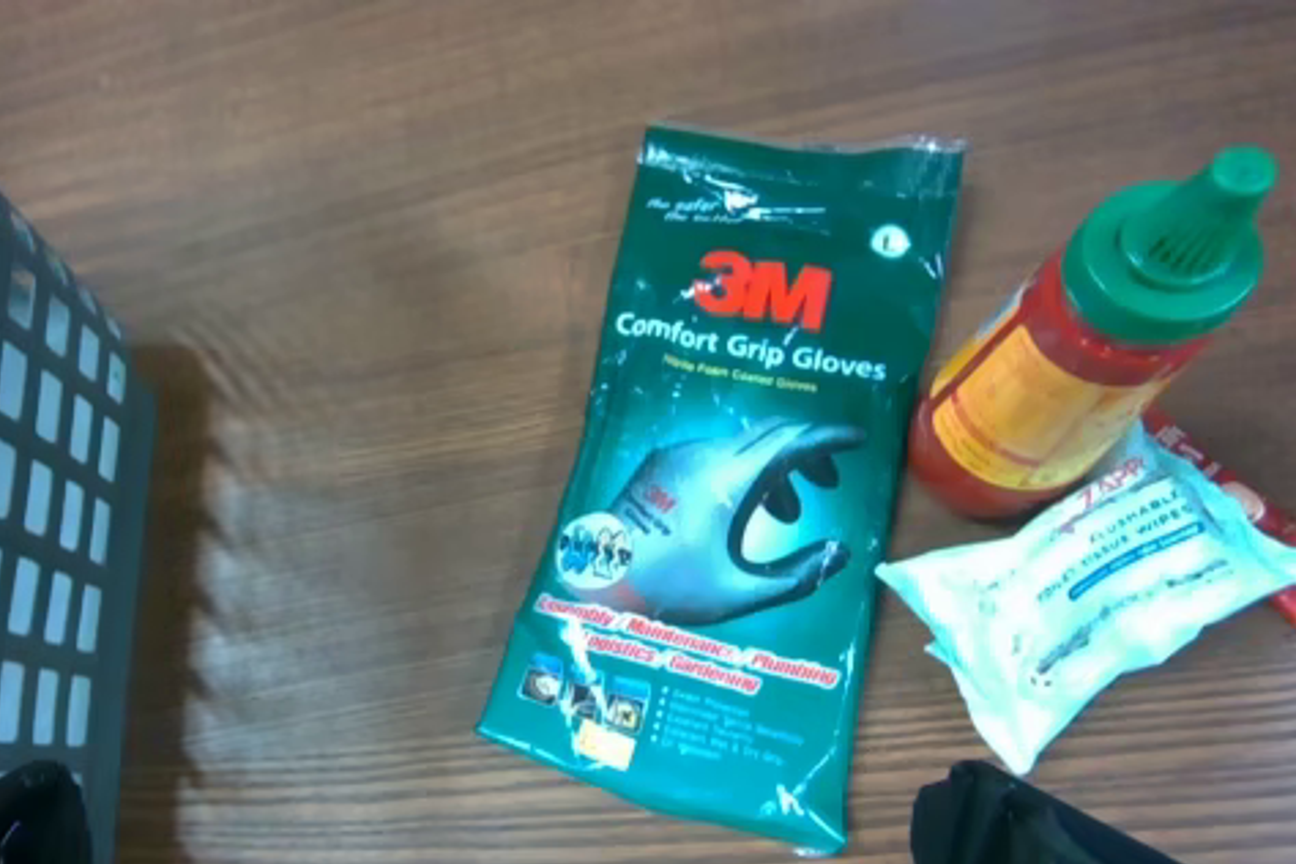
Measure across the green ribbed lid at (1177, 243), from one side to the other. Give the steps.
Physical span ≈ 3.9 cm
Edge pixels: (1153, 184), (1211, 328)
Apparent span = √((1211 − 1153)² + (328 − 184)²) = 155 px
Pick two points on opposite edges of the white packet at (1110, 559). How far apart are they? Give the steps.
Physical span ≈ 11.0 cm
Edge pixels: (953, 669), (1216, 487)
Apparent span = √((1216 − 953)² + (669 − 487)²) = 320 px
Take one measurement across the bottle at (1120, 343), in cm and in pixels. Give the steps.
Physical span ≈ 4.5 cm
Edge pixels: (1043, 268), (1164, 386)
Apparent span = √((1164 − 1043)² + (386 − 268)²) = 169 px
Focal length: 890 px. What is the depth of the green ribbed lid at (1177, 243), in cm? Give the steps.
Depth = focal length × physical span / apparent span = 890 × 3.9 / 155 = 22.4 cm
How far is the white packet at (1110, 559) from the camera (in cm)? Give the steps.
Depth = focal length × physical span / apparent span = 890 × 11.0 / 320 = 30.6 cm
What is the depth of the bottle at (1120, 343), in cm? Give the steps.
Depth = focal length × physical span / apparent span = 890 × 4.5 / 169 = 23.7 cm
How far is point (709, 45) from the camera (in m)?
0.444
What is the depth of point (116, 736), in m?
0.377
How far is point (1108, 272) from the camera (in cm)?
22.0
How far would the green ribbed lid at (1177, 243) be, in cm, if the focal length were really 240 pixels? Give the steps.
Depth = focal length × physical span / apparent span = 240 × 3.9 / 155 = 6.0 cm
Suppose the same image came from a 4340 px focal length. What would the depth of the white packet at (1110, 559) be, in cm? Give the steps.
Depth = focal length × physical span / apparent span = 4340 × 11.0 / 320 = 149.2 cm
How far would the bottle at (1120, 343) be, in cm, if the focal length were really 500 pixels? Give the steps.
Depth = focal length × physical span / apparent span = 500 × 4.5 / 169 = 13.3 cm
